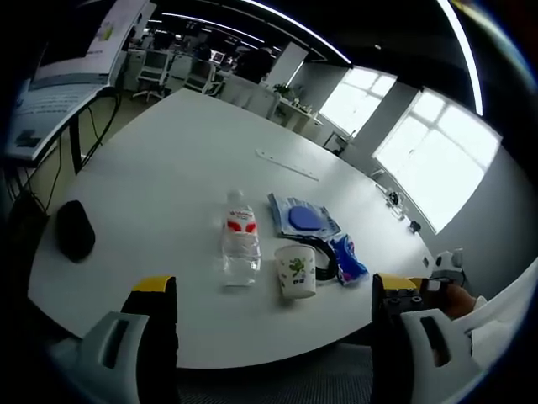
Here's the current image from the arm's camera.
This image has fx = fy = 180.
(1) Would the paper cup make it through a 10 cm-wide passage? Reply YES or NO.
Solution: YES
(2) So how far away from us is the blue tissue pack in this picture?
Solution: 40.6 cm
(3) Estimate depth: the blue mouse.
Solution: 45.2 cm
